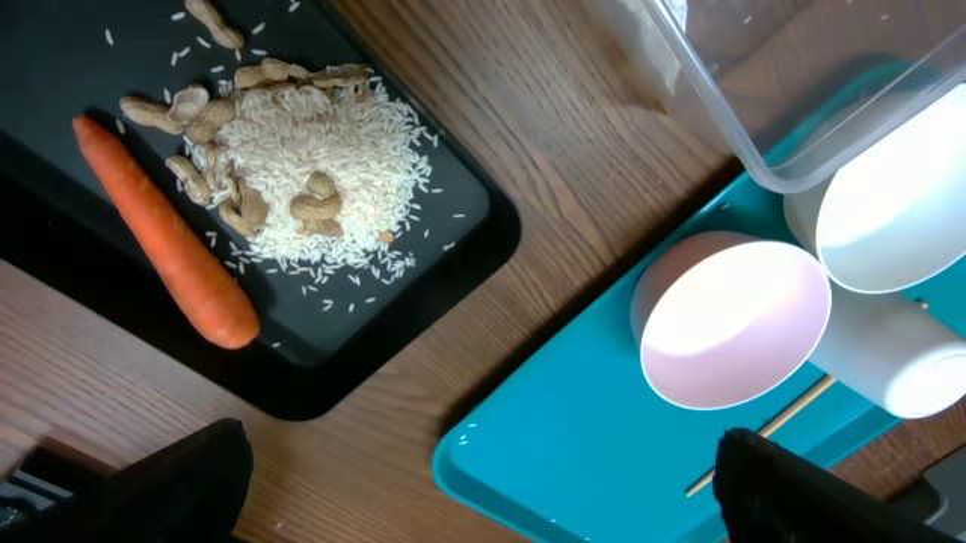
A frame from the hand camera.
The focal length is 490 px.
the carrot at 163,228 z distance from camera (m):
0.245
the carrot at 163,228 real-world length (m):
0.135
